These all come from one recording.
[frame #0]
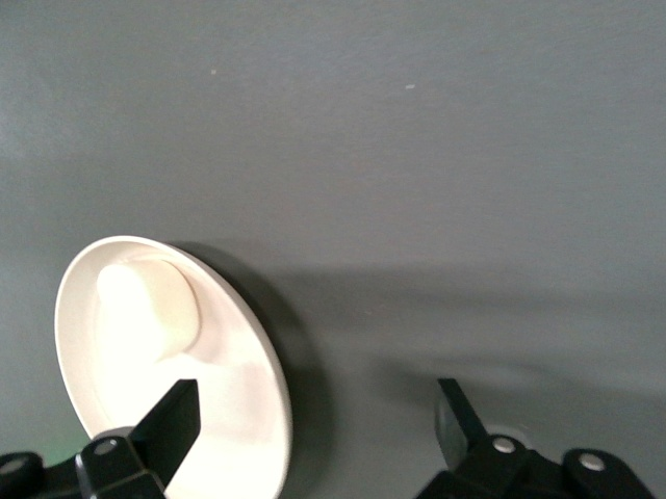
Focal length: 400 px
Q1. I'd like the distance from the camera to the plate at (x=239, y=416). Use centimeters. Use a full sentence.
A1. The plate at (x=239, y=416) lies at roughly 25.0 cm from the camera.

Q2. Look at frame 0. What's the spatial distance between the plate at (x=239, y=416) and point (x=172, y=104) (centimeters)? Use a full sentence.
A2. The distance of the plate at (x=239, y=416) from point (x=172, y=104) is about 19.2 cm.

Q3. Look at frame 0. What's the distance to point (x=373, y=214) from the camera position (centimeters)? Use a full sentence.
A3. Point (x=373, y=214) sits 19.6 cm from the camera.

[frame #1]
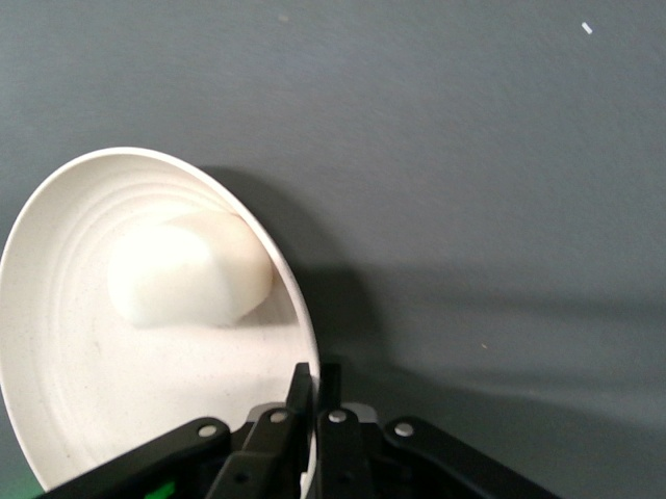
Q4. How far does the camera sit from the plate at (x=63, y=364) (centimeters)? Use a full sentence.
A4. The scene depth at the plate at (x=63, y=364) is 22.9 cm.

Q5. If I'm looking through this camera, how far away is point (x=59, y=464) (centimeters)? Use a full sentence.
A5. From the lens, point (x=59, y=464) is about 21.4 cm away.

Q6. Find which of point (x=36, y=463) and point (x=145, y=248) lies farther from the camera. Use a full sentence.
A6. Of point (x=36, y=463) and point (x=145, y=248), the one with the larger depth is point (x=36, y=463).

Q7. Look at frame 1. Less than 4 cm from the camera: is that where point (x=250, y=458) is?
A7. no

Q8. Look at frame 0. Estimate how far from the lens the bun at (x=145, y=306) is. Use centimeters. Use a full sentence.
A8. The bun at (x=145, y=306) appears at a camera distance of 22.3 cm.

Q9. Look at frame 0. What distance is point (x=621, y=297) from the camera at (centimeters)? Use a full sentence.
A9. Point (x=621, y=297) sits 16.0 cm from the camera.

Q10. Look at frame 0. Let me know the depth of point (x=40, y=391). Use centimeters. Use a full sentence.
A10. From the look of it, point (x=40, y=391) is 36.5 cm from the camera.

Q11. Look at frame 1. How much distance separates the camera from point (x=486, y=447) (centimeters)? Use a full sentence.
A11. The scene depth at point (x=486, y=447) is 16.3 cm.

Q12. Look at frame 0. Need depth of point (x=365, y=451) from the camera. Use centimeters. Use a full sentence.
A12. The distance from the camera to point (x=365, y=451) comes out to 23.0 cm.

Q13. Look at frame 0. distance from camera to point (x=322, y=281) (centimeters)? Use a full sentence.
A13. The distance from the camera to point (x=322, y=281) comes out to 21.6 cm.

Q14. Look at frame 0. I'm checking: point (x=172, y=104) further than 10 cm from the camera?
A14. yes

